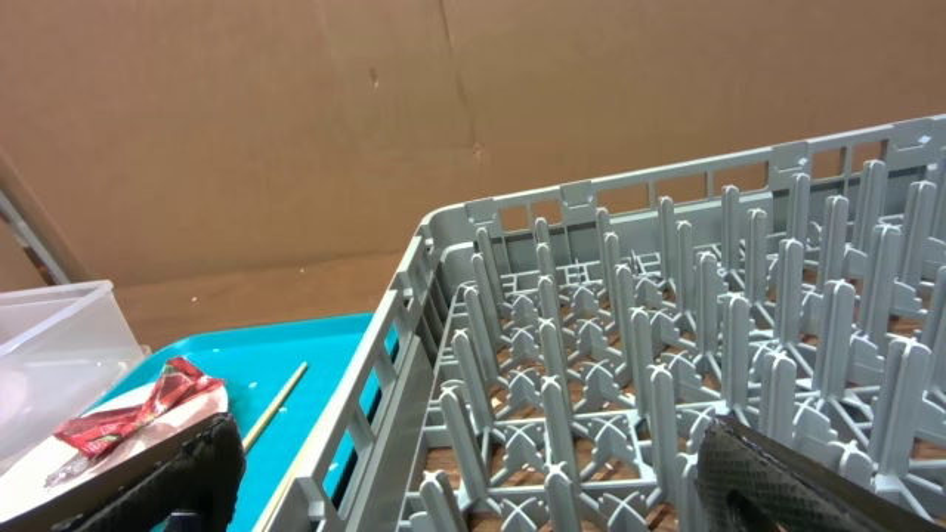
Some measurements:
How far does the red wrapper at (93, 433) sit to either side of the jaws in centimetres? Answer in a sentence.
The lateral offset of the red wrapper at (93, 433) from the gripper fingertips is 25.3 cm to the left.
How much farther forward along the approach axis is the red wrapper at (93, 433) than the fingertips in centimetres? Answer in a sentence.
Moving straight along its axis, the tool tip reaches the level of the red wrapper at (93, 433) after 16.9 cm.
